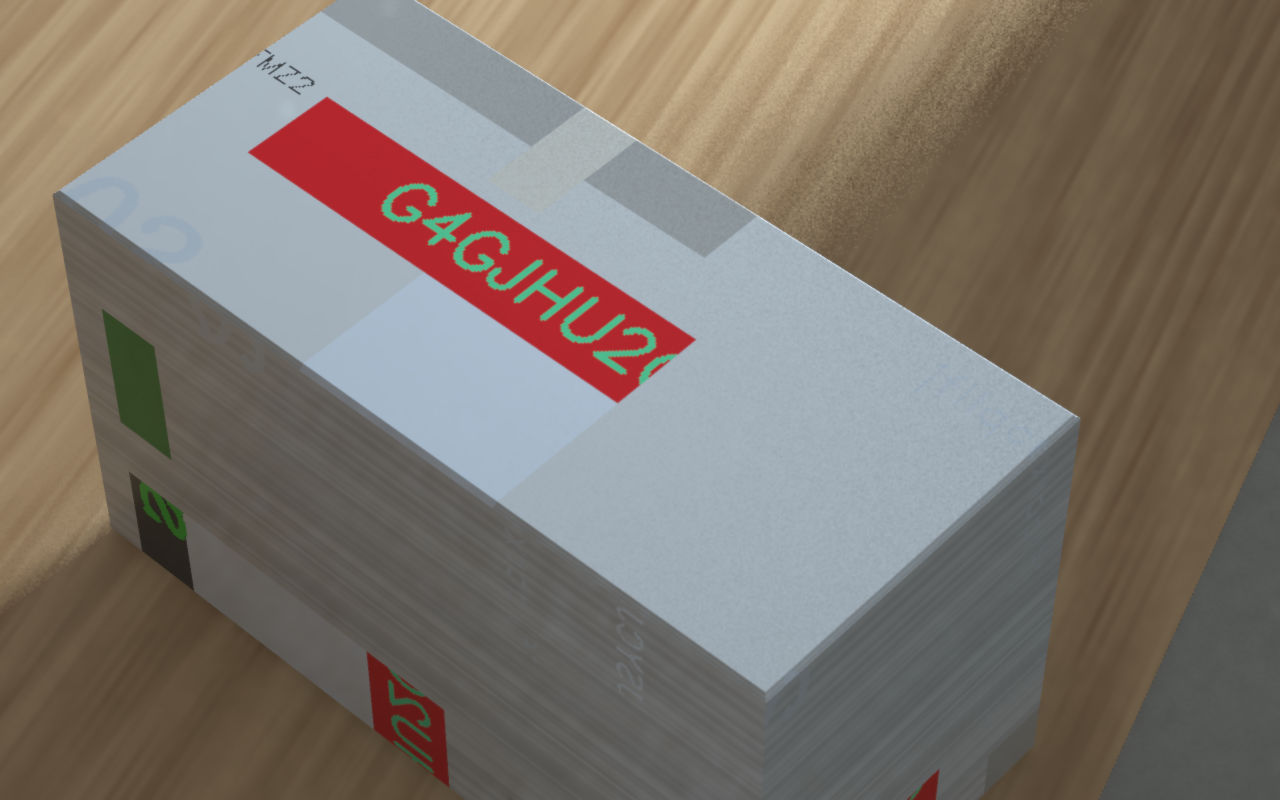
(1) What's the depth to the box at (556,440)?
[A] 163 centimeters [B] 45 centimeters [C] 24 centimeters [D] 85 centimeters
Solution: [B]
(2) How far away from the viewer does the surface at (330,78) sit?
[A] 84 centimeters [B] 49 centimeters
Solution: [B]
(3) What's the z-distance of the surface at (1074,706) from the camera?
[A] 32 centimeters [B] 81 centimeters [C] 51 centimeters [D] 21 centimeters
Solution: [C]
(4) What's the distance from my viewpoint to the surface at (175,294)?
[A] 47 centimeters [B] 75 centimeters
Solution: [A]
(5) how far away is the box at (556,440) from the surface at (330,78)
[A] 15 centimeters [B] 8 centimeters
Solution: [B]
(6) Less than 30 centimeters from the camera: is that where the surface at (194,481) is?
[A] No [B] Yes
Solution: [A]
